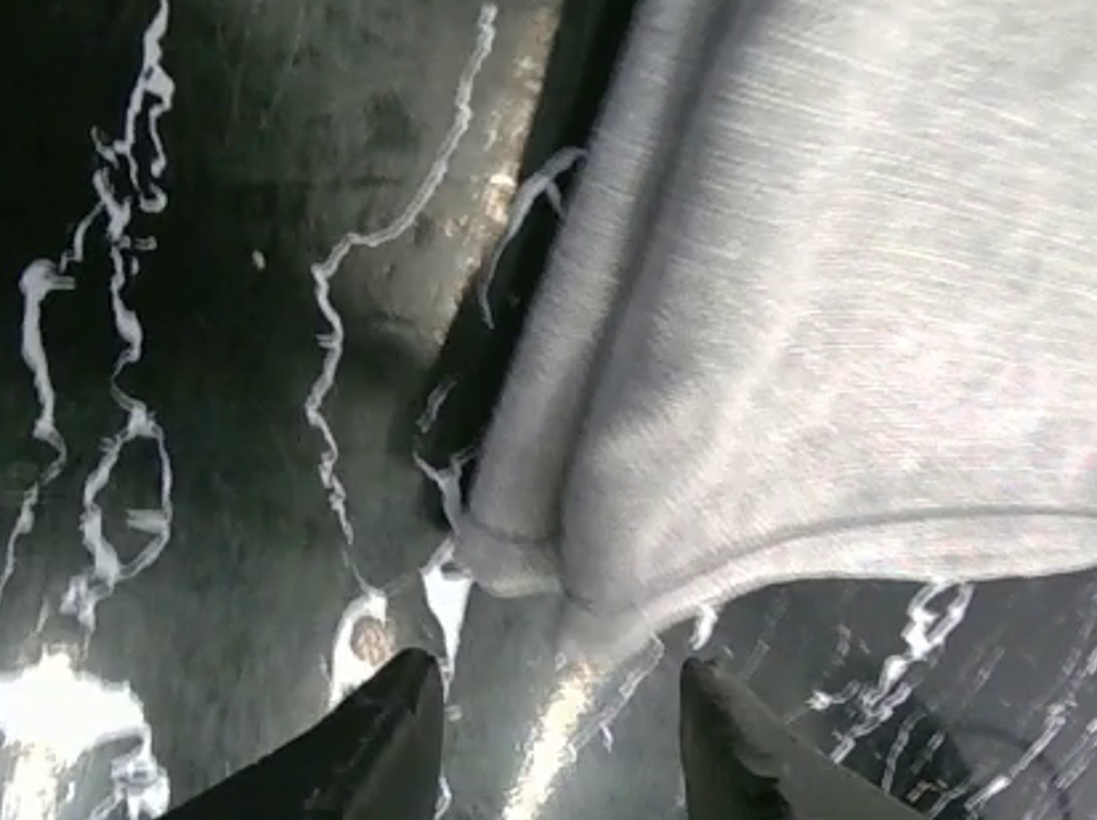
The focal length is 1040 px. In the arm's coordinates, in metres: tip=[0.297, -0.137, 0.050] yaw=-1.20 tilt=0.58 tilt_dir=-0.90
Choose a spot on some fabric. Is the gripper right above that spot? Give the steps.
Fabric: at (981, 203)
Going straight down, the gripper lands at: (470, 558)
Offset right in the image ≈ 0.101 m
Offset up in the image ≈ 0.040 m
Image right, in the arm's axes = (cos(yaw), sin(yaw)) = (cos(-1.20), sin(-1.20)) = (0.362, -0.932)
Image up, in the arm's axes = (-sin(yaw), cos(yaw)) = (0.932, 0.362)
Move = offset right × image right + offset up × image up = 0.101 × (0.362, -0.932) + 0.040 × (0.932, 0.362) = (0.074, -0.080) m
Target = tip + move = (0.297, -0.137) + (0.074, -0.080) = (0.371, -0.217) m
Distance to move = √(0.074² + (-0.080)²) = 0.109 m
Lined up (within 0.02 m)? 0.109 ≥ 0.02, so no
